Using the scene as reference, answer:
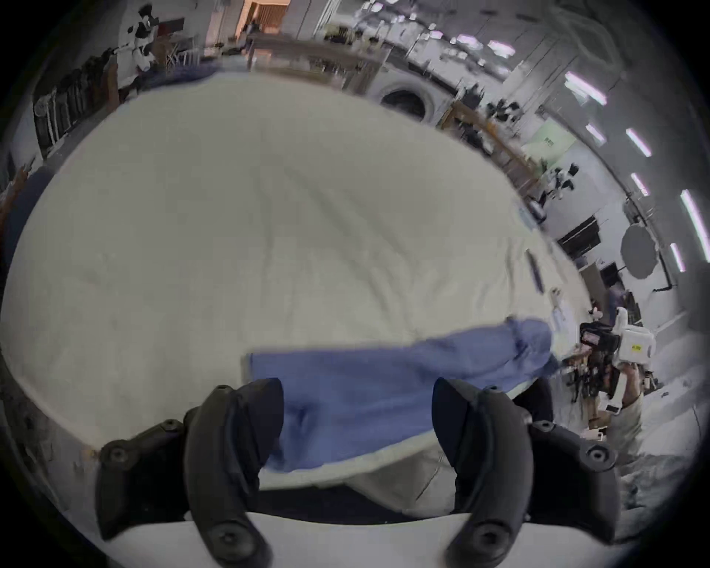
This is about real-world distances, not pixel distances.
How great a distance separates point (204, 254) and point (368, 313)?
22.2 cm

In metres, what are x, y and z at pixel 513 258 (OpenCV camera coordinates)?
(0.516, -0.085, 0.559)

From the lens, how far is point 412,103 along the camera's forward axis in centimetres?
111.0

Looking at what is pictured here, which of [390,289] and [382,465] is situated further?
[390,289]

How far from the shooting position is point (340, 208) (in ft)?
1.08

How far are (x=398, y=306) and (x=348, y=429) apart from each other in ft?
0.58

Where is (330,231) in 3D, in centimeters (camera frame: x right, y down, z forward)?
(-3.6, -7.8, 30.2)

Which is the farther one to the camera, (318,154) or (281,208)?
(318,154)

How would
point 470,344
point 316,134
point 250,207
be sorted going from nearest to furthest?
point 250,207 → point 470,344 → point 316,134

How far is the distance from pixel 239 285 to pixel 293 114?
1.600 ft

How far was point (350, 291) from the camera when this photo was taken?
0.908ft

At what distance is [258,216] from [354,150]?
1.012ft

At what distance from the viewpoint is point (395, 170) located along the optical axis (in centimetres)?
46.3

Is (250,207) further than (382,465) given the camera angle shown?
Yes

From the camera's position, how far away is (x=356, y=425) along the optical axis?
20.5cm

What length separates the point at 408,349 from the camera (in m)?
0.28

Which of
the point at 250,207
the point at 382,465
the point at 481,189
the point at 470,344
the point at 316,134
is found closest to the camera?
the point at 382,465

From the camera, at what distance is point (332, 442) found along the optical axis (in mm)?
186

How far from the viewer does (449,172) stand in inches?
24.47

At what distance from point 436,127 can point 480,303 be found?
5.229 feet

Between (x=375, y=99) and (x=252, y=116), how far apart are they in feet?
3.95

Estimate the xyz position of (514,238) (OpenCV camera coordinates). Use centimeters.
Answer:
(59.4, -17.2, 63.2)

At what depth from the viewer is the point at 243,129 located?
0.32 m
